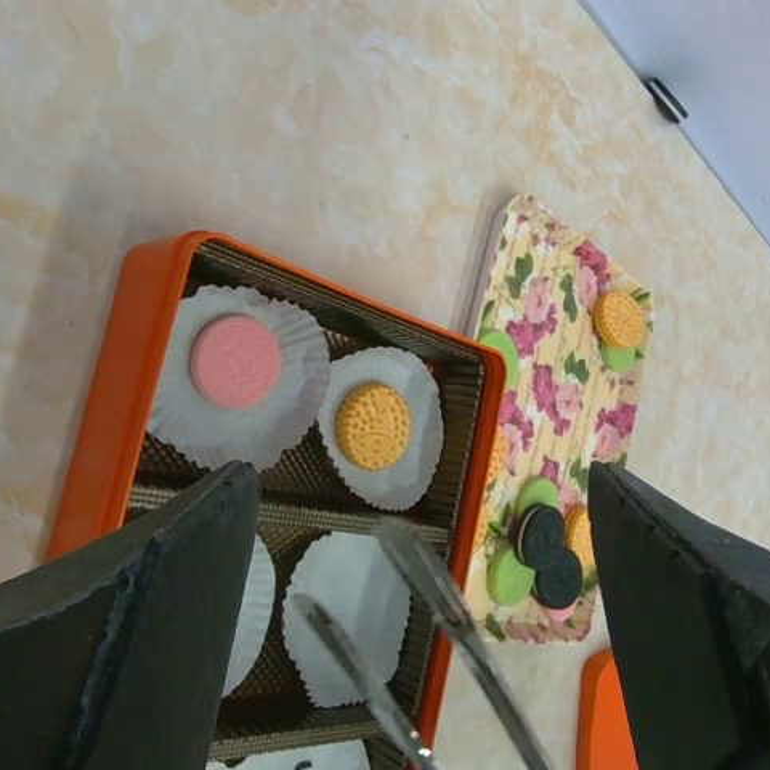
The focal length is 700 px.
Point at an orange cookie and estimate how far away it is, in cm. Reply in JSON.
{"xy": [372, 424], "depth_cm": 38.4}
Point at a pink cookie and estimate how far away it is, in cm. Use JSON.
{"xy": [236, 352], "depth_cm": 32.7}
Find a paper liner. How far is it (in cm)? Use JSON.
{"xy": [392, 488], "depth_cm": 40.0}
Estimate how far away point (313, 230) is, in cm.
37.0
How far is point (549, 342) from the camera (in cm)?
51.3
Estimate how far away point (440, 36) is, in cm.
42.7
